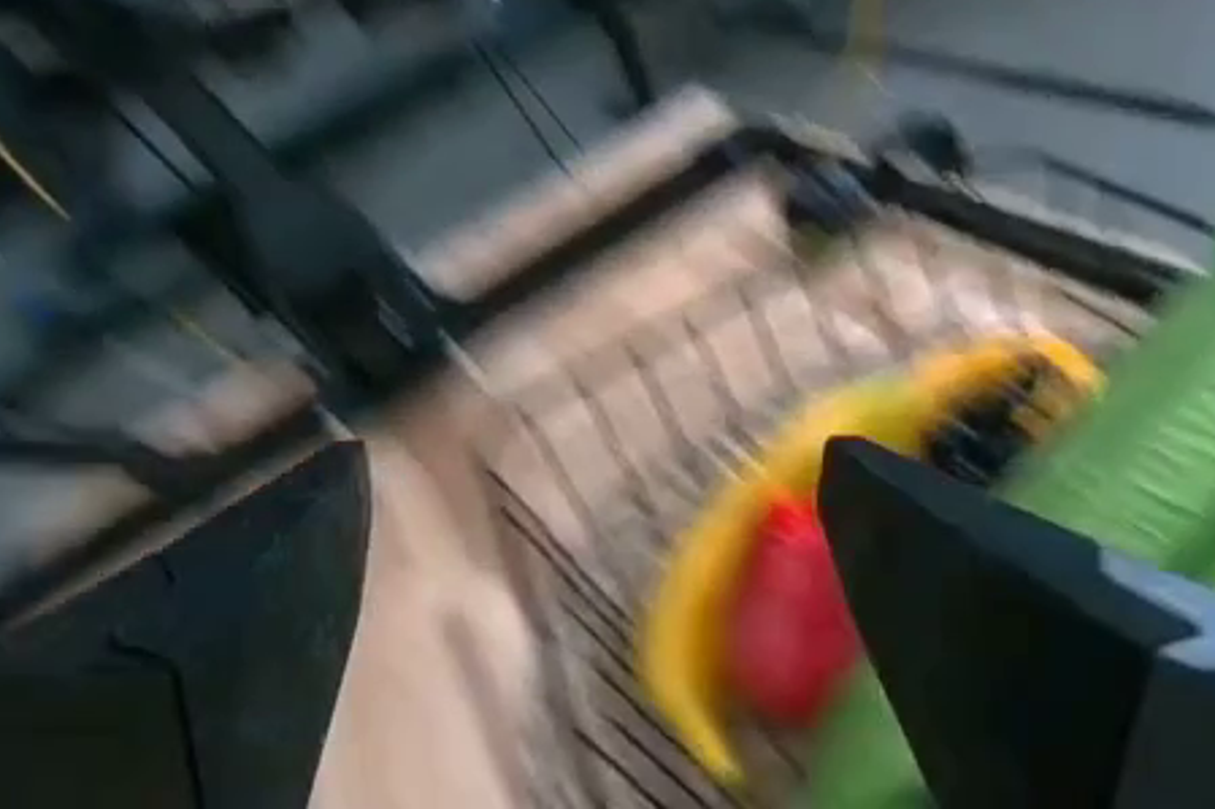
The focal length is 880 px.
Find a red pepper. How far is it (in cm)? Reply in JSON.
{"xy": [794, 634], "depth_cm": 32.4}
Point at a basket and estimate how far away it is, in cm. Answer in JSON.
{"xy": [650, 412], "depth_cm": 55.8}
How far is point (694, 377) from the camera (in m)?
0.57
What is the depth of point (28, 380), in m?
0.93
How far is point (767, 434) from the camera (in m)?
0.50
